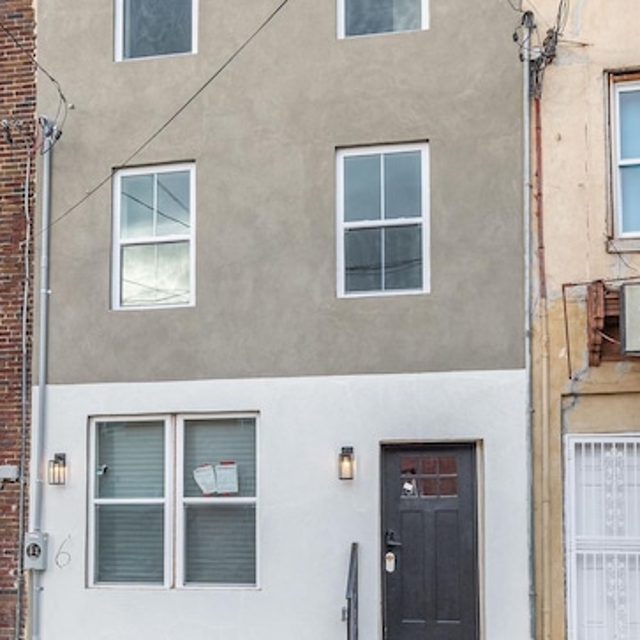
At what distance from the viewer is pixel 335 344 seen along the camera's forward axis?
440 inches

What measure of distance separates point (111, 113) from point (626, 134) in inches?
198

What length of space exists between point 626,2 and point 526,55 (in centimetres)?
105

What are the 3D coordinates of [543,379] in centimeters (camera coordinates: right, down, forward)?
(200, 53, 1075)

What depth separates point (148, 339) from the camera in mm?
11599

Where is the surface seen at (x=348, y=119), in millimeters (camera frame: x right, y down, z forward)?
(271, -1929, 11335)

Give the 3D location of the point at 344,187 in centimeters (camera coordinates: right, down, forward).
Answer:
(24, -128, 1143)

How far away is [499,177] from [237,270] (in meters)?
2.64

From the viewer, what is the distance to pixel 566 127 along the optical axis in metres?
10.9

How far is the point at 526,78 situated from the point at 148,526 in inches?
219

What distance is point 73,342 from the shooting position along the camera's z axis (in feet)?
38.5

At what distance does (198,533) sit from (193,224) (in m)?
2.99

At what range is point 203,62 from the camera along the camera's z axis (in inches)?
460

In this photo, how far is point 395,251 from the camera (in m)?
11.3

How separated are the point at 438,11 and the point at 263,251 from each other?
2822 millimetres

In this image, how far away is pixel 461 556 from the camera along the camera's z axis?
430 inches

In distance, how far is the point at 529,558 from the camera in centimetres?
1059

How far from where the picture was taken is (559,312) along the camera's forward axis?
10772mm
